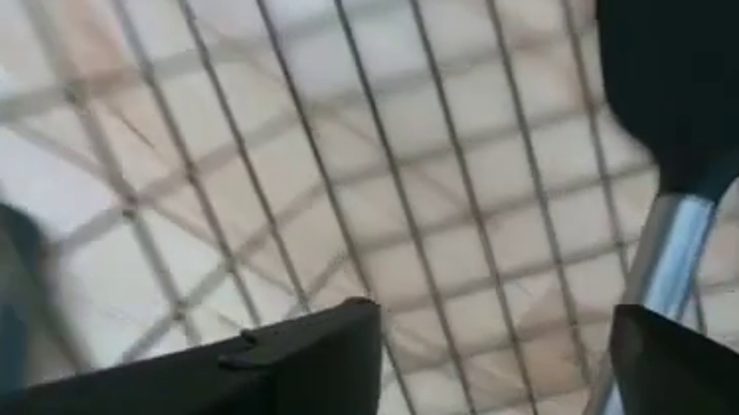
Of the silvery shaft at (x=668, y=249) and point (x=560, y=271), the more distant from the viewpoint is point (x=560, y=271).
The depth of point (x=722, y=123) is 15.5 centimeters.
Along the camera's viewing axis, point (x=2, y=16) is 24.0 centimeters out.
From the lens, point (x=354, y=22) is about 22.6 centimeters away.
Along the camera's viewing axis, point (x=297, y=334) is 8.6 centimeters out.
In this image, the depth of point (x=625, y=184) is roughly 23.1 centimeters.
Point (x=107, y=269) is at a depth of 26.5 centimeters.
